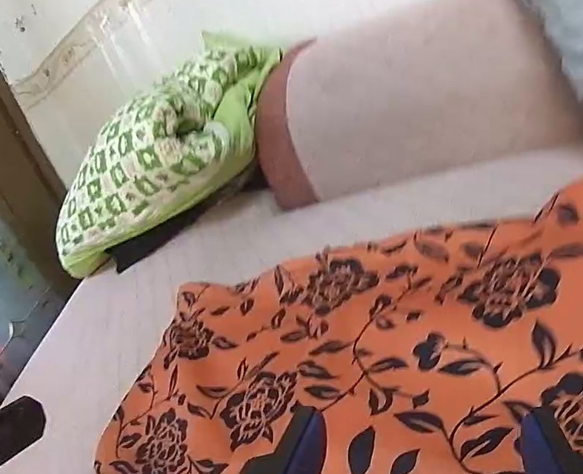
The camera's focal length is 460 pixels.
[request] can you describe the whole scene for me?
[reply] an orange cloth with black flowers and leaves lies across a pale, sheet-like surface, with dark gripper tips at the bottom edge. behind it are a green and white patterned pillow and a big pale cushion or bolster with a reddish-brown band. a light wall with a decorative border runs along the back.
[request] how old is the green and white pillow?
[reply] can't tell from a photo
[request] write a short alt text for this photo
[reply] a piece of patterned fabric spread out on a pale surface with cushions behind it.
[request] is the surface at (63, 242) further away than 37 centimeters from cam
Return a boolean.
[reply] True
